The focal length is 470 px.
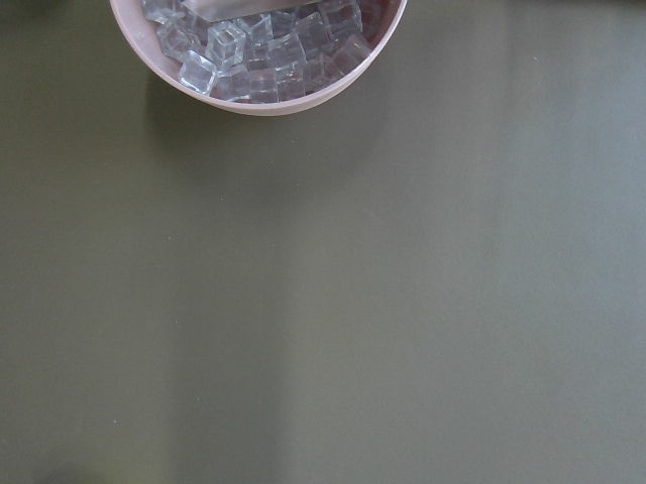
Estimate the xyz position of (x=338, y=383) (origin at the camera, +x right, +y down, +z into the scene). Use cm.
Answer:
(1.2, 11.7, 38.0)

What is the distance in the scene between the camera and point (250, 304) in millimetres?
385

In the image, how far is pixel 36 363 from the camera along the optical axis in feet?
1.264

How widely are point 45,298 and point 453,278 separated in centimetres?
33.8

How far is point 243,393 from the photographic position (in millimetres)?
381

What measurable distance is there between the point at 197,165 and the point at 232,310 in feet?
0.407

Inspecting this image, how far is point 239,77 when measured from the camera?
33.7 centimetres

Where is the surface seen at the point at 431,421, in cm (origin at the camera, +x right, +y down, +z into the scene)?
(8.7, 14.7, 37.7)

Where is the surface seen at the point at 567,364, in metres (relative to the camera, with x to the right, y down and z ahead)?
(0.197, 0.101, 0.378)

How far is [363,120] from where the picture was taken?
1.278 feet

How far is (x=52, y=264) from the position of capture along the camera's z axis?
0.389 metres

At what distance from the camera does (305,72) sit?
0.339 metres

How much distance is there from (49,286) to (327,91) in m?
0.282

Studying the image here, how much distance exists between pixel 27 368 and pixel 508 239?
0.411 metres

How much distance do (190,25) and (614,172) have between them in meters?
0.353

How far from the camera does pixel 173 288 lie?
0.386 metres

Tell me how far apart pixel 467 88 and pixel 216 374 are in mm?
315

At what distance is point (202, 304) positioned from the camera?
38.5 centimetres
